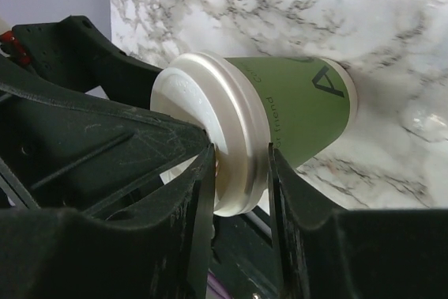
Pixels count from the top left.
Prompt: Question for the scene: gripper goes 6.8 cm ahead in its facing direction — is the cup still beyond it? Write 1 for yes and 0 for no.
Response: 0

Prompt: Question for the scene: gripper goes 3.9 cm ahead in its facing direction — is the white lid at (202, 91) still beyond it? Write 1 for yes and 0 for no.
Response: 0

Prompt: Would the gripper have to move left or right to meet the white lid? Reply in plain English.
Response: Hmm, left.

